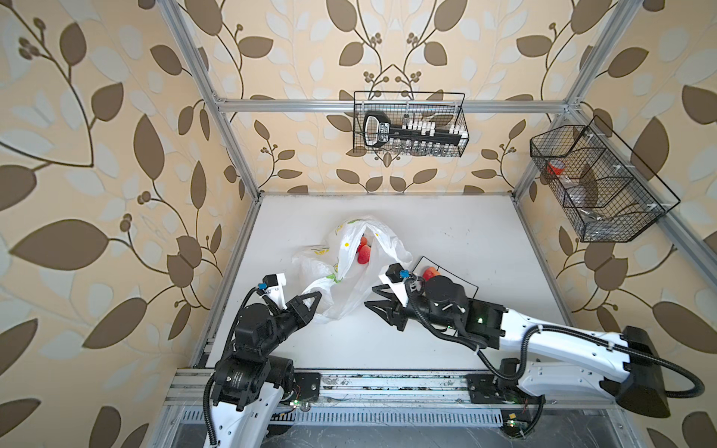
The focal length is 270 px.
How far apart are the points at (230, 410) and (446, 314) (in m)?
0.422
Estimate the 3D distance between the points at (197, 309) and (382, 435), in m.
0.664
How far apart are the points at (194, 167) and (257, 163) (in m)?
0.311
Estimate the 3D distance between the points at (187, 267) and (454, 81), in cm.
101.6
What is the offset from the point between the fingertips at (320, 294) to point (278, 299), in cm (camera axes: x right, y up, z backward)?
-8.5, 0.7, 7.4
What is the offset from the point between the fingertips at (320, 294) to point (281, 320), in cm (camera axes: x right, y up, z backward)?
-6.6, -2.8, 10.8
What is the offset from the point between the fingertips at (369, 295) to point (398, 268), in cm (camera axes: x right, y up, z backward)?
6.1, 8.3, 9.6
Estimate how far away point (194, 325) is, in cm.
84.0
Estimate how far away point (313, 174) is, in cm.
119.5
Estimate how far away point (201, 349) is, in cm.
87.6
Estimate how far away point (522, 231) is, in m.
1.112
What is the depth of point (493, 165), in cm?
114.0
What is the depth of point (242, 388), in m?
0.492
